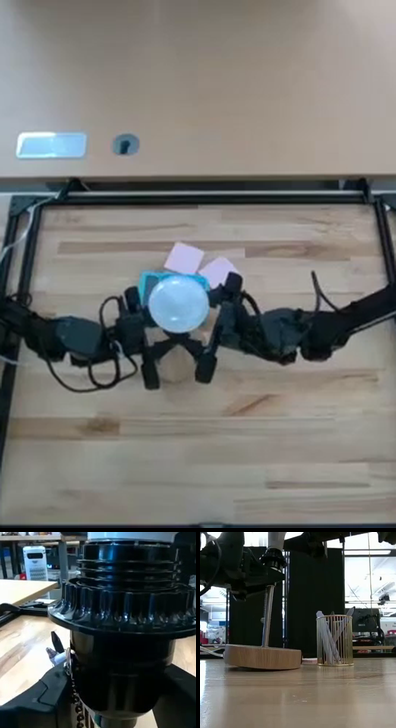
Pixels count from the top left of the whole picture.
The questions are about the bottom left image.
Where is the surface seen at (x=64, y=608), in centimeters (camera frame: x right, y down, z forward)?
(-1.2, -0.8, 7.7)

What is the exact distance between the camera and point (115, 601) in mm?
68

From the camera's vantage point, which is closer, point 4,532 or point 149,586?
point 149,586

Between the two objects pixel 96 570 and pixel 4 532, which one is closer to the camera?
pixel 96 570

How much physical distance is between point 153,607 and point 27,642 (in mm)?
470

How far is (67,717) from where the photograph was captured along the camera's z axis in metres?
0.072

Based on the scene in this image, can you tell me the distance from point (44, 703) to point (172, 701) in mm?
43

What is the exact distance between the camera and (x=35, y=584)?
3.385ft

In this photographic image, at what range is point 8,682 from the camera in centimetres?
36.3

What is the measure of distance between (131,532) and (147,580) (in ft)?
0.055

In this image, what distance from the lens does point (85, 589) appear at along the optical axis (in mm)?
71

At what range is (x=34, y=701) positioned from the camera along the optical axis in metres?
0.060

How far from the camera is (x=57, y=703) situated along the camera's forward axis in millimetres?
60

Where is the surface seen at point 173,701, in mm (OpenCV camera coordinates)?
(26, 24, 72)

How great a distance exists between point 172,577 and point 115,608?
2.4 centimetres

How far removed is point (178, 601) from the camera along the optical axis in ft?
0.230

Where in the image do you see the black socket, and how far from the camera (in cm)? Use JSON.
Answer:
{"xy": [121, 630], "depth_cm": 6.6}

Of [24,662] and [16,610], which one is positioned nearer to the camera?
[24,662]
